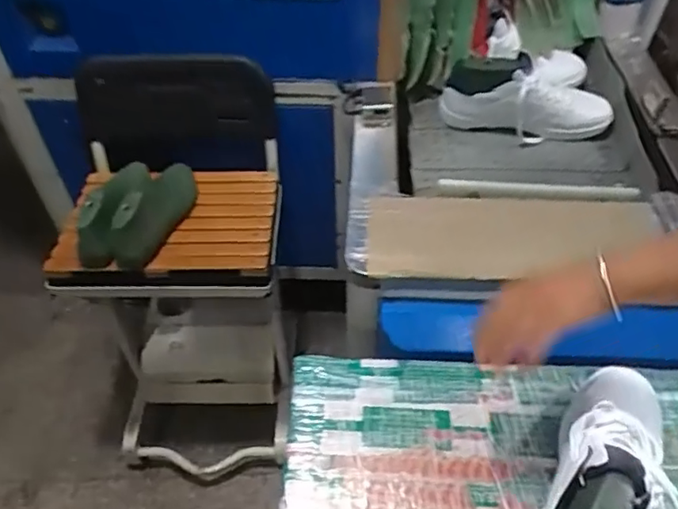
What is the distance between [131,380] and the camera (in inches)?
55.71

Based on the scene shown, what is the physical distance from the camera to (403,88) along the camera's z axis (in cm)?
105.4

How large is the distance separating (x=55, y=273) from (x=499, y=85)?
84.5 cm

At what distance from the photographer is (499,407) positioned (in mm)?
735

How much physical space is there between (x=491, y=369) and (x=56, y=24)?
100.0 cm

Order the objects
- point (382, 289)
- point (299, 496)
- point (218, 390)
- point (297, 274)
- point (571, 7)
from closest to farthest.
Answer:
point (299, 496) → point (382, 289) → point (571, 7) → point (218, 390) → point (297, 274)

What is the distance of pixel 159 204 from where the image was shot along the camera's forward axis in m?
1.16

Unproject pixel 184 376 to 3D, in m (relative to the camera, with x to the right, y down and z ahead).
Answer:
(-0.370, 0.291, 1.377)

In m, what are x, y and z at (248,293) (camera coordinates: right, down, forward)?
(-0.161, 0.070, 1.023)

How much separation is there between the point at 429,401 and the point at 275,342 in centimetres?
67.9

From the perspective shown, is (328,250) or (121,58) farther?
(328,250)

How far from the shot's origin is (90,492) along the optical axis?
1.38 meters

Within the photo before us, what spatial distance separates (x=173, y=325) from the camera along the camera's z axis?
1385mm

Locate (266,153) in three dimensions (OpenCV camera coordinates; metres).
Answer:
(-0.160, -0.223, 1.272)

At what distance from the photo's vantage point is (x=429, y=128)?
1143 mm

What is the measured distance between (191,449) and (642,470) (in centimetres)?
110.7

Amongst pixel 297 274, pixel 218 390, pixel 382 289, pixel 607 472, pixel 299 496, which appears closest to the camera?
pixel 607 472

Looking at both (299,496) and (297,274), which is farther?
(297,274)

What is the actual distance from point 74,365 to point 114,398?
33.3 centimetres

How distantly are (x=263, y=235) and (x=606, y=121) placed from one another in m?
0.66

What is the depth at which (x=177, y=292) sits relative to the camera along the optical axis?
3.326 ft

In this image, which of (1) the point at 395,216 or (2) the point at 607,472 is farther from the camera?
(1) the point at 395,216

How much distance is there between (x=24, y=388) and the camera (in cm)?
167.9
